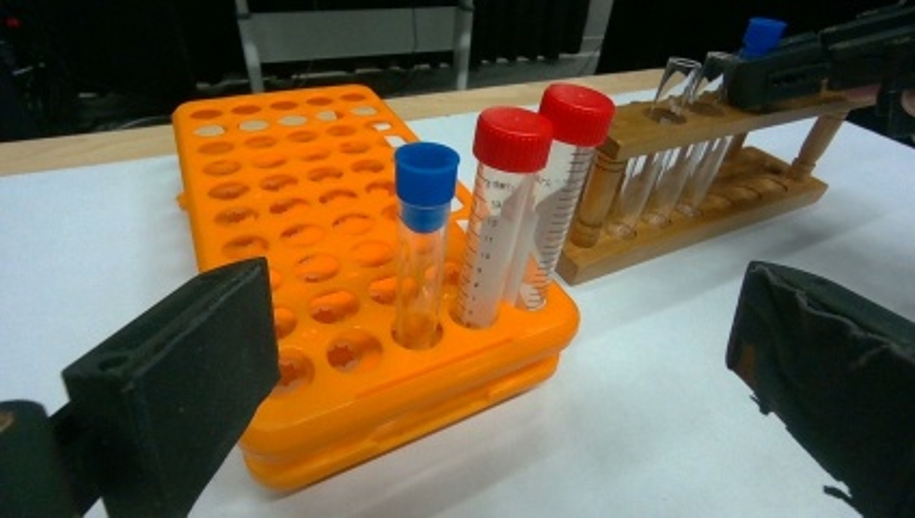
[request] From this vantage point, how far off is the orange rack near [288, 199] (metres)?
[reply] Its depth is about 0.218 m.
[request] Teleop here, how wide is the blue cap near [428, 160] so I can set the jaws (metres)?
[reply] I'd put it at 0.015 m.
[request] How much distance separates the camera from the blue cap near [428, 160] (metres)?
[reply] It's roughly 0.120 m from the lens.
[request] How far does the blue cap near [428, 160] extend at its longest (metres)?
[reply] It measures roughly 0.023 m.
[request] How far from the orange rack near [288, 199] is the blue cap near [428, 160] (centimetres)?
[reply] They're about 12.1 cm apart.
